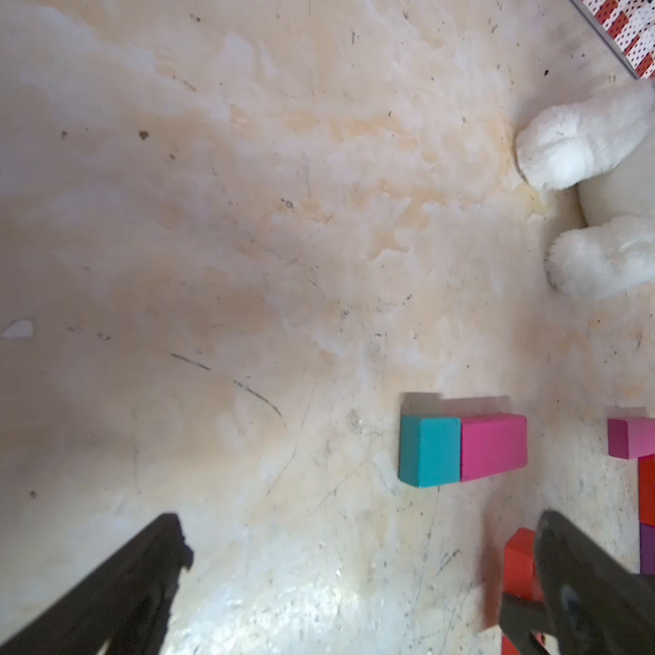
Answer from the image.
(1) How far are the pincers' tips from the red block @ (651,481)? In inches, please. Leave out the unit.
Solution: 14.7
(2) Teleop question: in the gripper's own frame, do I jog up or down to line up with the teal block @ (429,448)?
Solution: down
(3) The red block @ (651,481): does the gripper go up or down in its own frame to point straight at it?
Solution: down
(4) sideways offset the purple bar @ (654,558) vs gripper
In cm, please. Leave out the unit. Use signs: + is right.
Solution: 26.7
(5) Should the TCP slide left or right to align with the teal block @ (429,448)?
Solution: right
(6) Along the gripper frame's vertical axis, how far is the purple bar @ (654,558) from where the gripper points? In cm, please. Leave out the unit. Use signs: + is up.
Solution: -23.4
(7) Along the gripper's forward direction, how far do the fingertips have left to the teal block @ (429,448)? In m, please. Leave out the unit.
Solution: 0.069
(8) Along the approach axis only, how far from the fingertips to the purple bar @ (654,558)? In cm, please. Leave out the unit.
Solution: 14.1
